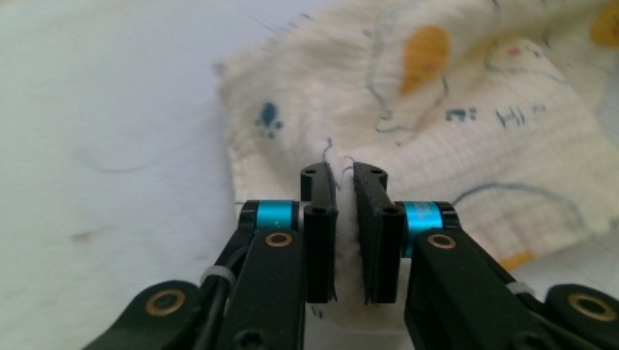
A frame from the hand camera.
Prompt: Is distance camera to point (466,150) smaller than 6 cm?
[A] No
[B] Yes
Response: A

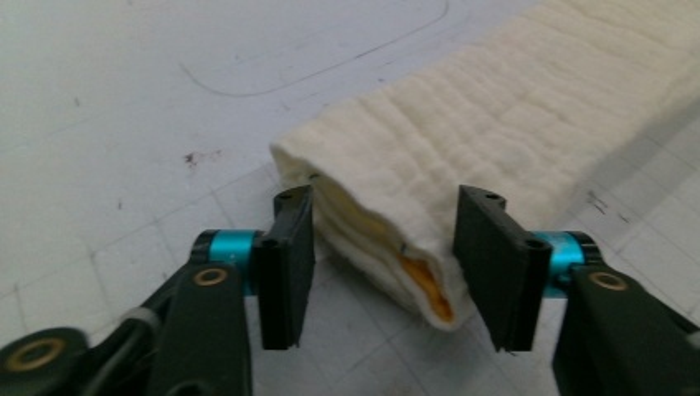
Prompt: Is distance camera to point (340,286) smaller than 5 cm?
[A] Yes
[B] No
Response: B

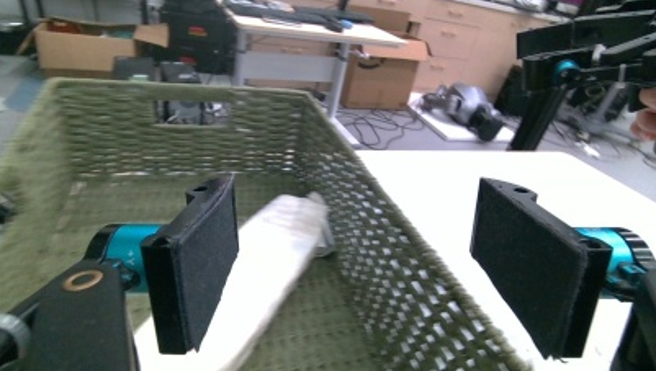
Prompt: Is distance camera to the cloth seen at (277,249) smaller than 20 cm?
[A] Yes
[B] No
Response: B

